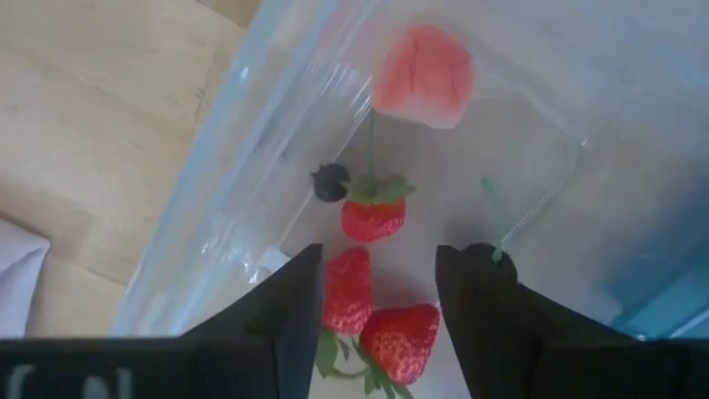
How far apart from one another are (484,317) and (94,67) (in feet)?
0.537

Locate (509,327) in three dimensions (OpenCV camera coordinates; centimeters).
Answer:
(2.8, 2.3, 6.5)

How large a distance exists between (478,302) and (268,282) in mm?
45

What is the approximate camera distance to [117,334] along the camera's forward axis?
197 mm

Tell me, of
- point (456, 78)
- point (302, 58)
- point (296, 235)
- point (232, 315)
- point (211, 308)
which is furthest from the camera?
point (211, 308)

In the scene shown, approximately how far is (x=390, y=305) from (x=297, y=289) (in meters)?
0.107

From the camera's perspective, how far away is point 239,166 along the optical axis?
15.3cm

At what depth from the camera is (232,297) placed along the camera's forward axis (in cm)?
17.9

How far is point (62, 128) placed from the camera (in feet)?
0.502

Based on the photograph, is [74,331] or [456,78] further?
[74,331]

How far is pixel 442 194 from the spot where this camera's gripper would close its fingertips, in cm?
5.2

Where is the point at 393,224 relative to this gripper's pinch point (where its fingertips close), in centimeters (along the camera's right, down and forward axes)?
(0.5, -0.9, 3.2)

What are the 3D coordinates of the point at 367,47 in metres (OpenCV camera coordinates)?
(0.005, -0.054, 0.129)

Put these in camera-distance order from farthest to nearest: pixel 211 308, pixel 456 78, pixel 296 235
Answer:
1. pixel 211 308
2. pixel 296 235
3. pixel 456 78

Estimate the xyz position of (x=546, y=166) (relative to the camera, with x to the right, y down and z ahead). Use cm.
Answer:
(7.5, -1.3, 14.0)

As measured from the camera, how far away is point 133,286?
18.5 centimetres

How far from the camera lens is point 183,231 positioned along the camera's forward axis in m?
0.168

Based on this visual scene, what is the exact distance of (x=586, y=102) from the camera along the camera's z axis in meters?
0.129

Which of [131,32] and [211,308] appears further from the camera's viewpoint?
[211,308]

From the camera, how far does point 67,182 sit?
6.44 inches

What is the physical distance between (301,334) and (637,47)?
14.0 cm

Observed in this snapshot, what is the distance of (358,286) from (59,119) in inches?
5.65

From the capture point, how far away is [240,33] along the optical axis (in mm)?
131

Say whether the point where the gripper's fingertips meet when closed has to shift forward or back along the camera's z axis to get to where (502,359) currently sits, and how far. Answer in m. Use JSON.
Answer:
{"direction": "back", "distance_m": 0.041}

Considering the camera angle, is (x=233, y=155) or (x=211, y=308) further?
(x=211, y=308)

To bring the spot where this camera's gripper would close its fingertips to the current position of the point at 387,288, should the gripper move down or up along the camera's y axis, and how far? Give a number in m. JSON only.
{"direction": "down", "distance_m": 0.023}

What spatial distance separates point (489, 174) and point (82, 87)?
0.167 m
